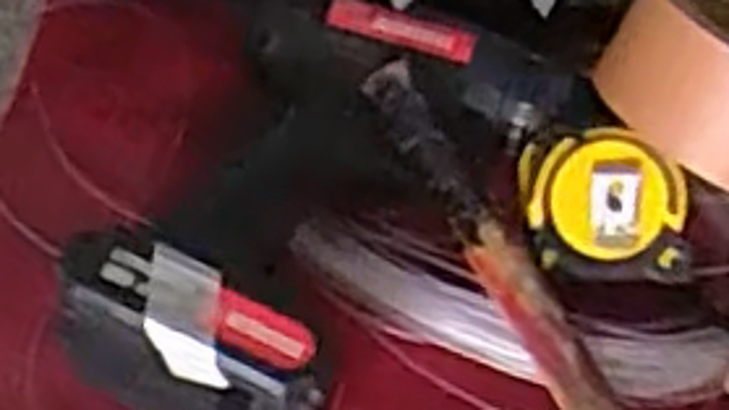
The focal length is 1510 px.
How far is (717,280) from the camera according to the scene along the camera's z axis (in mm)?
624

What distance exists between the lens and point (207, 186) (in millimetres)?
628

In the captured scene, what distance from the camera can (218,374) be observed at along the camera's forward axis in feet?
1.755

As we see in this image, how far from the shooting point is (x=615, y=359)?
23.44 inches

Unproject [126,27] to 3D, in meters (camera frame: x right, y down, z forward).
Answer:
(-0.107, -0.080, 0.678)

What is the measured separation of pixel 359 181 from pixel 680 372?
0.485 feet

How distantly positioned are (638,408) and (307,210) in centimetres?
15.4

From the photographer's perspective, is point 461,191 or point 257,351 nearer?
point 257,351

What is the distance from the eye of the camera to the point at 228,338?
0.527 meters

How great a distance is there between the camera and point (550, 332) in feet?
1.901

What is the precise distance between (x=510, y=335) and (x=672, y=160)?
0.307 ft

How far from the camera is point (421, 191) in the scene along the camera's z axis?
24.01 inches

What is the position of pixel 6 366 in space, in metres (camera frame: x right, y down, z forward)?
(-0.138, 0.062, 0.591)

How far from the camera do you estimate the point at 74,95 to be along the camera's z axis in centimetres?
66.1

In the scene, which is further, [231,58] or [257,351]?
[231,58]

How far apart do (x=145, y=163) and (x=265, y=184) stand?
54mm

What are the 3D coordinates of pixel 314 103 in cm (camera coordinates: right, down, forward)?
(-2.1, -4.2, 62.8)

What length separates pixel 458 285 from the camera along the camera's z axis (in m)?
0.611

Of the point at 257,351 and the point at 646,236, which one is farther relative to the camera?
the point at 646,236

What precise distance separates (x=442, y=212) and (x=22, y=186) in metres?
0.177

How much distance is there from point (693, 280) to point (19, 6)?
4.139 ft
